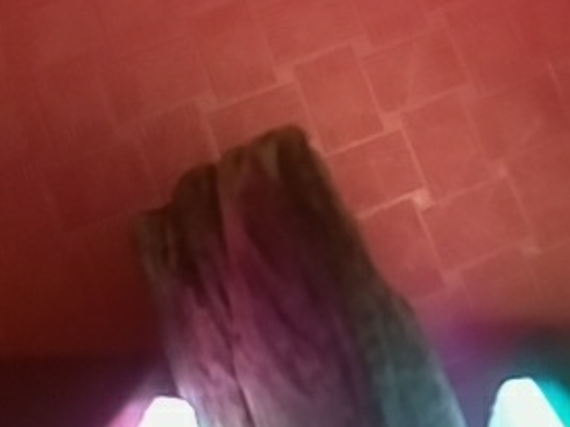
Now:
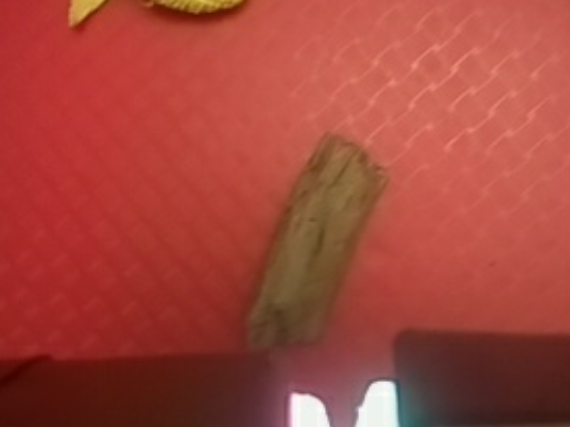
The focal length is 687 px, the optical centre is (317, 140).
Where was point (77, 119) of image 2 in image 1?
out of view
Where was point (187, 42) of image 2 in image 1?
out of view
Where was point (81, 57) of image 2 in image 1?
out of view
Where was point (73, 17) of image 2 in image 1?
out of view
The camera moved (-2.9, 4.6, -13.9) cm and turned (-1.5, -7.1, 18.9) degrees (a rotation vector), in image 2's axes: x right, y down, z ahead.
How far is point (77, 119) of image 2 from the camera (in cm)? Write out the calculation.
In image 1: out of view, so can't triangulate
Depth by eye ≈ 21.4 cm
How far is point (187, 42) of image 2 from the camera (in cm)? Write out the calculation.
In image 1: out of view, so can't triangulate
Depth by eye ≈ 21.2 cm
